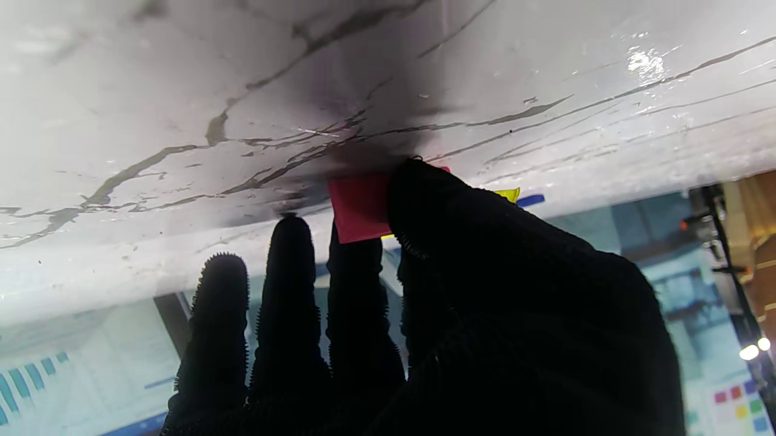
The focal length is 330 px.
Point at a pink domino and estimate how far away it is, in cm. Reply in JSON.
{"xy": [359, 208], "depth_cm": 9.3}
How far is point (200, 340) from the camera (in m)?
0.098
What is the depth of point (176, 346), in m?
0.557
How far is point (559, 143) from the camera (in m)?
0.113
